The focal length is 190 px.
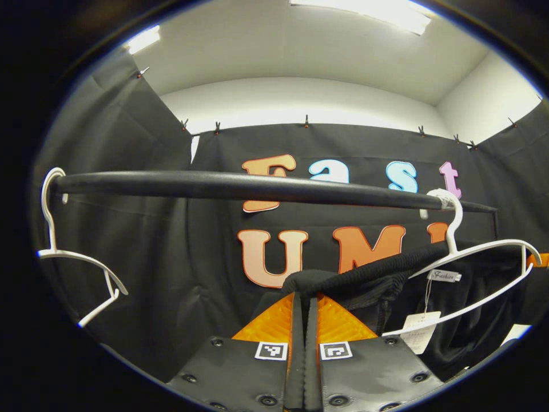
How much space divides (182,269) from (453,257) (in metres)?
0.923

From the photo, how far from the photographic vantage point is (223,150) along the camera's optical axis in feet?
3.359

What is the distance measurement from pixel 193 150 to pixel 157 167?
1.409 feet

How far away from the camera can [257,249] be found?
30.85 inches

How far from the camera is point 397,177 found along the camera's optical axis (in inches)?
30.21

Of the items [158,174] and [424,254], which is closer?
[158,174]

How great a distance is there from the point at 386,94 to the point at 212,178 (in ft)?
8.677

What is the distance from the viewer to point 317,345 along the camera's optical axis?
62mm

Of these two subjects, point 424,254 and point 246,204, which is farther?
point 246,204

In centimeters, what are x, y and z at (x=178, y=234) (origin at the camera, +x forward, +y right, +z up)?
(78.0, -46.2, -15.1)

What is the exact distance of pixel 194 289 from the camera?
753 millimetres

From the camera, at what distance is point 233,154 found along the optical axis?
3.260ft

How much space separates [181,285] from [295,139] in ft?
3.410

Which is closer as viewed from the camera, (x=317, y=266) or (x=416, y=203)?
(x=416, y=203)

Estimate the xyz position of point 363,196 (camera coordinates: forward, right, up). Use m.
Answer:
(0.128, 0.068, 0.008)

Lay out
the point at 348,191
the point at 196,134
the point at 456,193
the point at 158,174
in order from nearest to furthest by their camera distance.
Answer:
the point at 158,174 → the point at 348,191 → the point at 456,193 → the point at 196,134

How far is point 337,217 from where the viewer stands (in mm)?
739

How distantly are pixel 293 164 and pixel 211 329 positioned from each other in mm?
1071

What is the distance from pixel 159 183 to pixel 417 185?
3.534ft

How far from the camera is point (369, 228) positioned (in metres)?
0.686

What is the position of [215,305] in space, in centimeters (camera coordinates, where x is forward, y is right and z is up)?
(77.3, -32.2, -56.2)

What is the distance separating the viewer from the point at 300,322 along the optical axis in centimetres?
8.7

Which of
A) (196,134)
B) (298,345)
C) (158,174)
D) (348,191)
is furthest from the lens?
(196,134)
